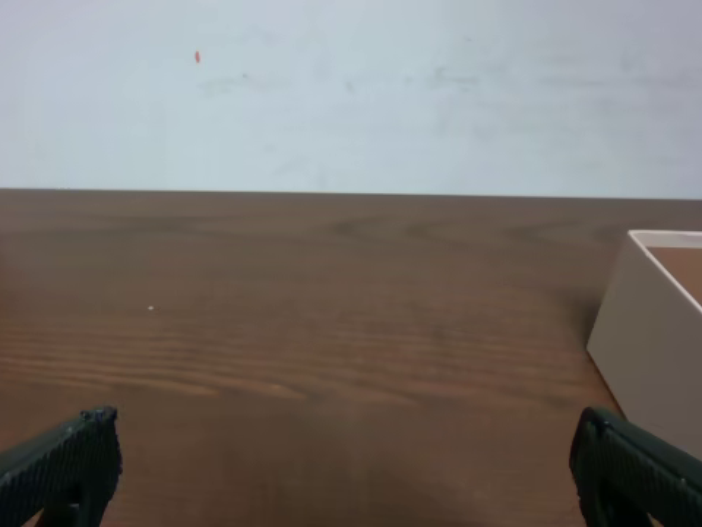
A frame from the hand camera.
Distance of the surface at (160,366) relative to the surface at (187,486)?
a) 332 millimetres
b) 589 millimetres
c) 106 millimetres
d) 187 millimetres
c
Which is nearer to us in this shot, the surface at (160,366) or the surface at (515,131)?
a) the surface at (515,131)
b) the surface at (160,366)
b
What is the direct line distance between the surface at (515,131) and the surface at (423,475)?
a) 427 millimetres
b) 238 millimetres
a
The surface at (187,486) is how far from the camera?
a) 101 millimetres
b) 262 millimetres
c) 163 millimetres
b
